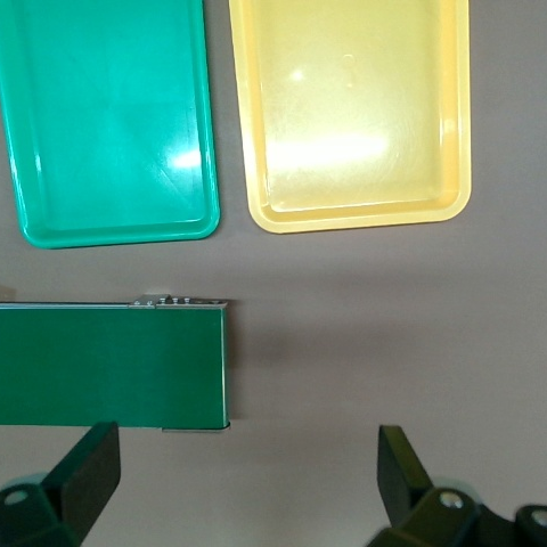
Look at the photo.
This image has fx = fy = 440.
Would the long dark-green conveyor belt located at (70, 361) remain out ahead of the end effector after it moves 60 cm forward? Nope
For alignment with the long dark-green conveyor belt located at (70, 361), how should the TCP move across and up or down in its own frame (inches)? 9.4 in to the left, then 3.3 in down
